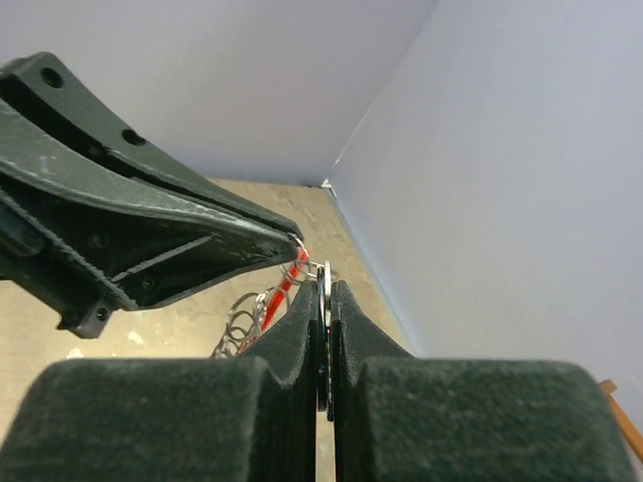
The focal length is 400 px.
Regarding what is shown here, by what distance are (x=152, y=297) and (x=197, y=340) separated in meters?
0.406

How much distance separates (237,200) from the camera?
16.7cm

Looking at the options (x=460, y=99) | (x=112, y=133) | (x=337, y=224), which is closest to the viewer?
(x=112, y=133)

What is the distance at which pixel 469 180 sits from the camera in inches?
26.86

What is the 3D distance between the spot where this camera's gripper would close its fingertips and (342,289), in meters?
0.019

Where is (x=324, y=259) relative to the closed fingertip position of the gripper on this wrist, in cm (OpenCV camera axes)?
(-0.7, 1.1, 64.4)

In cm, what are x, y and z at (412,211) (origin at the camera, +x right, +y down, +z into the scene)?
(16.7, -6.9, 78.4)

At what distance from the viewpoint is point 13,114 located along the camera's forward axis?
129 millimetres

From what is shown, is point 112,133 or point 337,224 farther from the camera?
point 337,224

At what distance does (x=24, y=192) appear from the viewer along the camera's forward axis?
0.137 m

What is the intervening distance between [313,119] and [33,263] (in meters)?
0.739

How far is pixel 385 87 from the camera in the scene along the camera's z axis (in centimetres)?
83.9

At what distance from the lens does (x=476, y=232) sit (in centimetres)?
67.1

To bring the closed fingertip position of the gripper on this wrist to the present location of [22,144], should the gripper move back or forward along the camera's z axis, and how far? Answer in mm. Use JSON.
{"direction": "back", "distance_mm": 22}

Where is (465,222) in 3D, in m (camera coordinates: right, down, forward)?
(0.240, -0.042, 0.687)

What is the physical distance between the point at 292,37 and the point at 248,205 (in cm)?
60.9

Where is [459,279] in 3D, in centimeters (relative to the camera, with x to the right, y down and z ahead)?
(23.2, 5.9, 69.7)

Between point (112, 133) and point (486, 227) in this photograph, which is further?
point (486, 227)

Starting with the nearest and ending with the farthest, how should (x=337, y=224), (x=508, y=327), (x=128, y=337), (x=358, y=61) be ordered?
(x=128, y=337)
(x=508, y=327)
(x=358, y=61)
(x=337, y=224)

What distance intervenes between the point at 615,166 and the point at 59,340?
73.8 cm

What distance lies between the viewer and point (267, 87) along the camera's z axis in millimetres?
730

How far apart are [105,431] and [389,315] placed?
0.771m

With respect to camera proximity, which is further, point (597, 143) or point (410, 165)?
point (410, 165)

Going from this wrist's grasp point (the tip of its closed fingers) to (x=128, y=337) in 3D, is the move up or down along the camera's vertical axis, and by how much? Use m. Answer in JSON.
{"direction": "down", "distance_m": 0.105}

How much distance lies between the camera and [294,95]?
2.521ft

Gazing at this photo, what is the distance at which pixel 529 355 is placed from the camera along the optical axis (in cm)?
59.7

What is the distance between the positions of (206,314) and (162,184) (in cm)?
46.8
